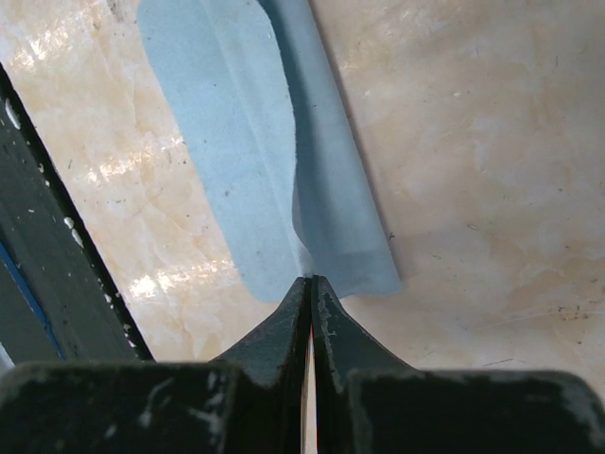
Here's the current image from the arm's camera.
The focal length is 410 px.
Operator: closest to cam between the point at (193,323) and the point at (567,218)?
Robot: point at (567,218)
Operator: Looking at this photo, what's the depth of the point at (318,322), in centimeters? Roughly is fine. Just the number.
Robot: 10
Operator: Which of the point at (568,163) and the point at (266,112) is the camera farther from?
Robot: point at (266,112)
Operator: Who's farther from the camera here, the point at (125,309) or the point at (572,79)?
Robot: point at (125,309)
